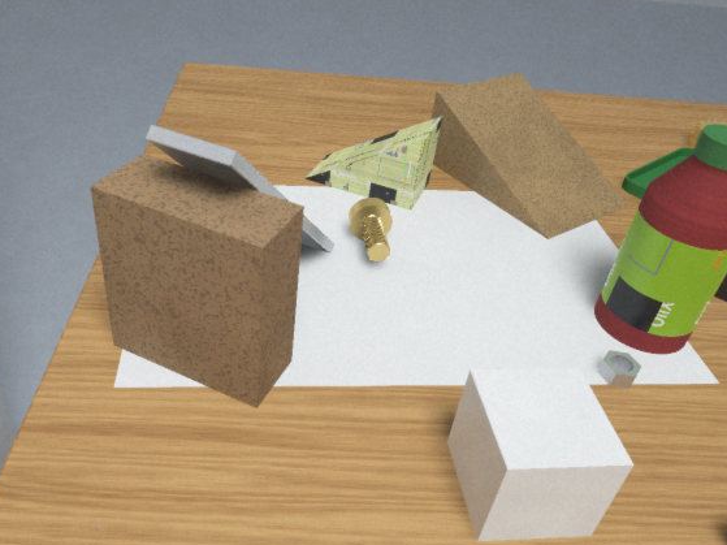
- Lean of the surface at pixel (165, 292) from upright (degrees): 0°
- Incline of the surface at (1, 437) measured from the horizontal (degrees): 90°
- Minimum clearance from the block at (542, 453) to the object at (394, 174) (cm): 21.9 cm
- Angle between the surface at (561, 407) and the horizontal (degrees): 0°
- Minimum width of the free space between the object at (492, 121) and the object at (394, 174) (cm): 2.6 cm
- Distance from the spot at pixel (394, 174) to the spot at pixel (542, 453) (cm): 27.6 cm
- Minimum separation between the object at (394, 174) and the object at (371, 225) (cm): 4.0 cm
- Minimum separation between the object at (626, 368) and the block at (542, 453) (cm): 6.3 cm
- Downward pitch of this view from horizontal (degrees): 37°
